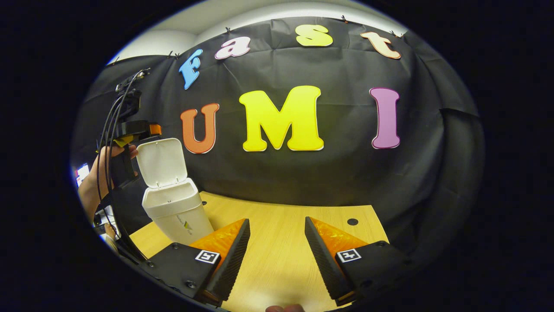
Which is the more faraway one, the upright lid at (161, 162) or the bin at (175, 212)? The upright lid is the more distant one.
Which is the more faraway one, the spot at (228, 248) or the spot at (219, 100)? The spot at (219, 100) is the more distant one.
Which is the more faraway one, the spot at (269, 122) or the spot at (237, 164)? The spot at (237, 164) is the more distant one.
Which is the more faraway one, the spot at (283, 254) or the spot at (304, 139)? The spot at (304, 139) is the more distant one.
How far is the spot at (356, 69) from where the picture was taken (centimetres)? Looks like 41.8 cm.
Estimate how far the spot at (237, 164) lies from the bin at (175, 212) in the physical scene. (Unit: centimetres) Just about 41.0 cm.
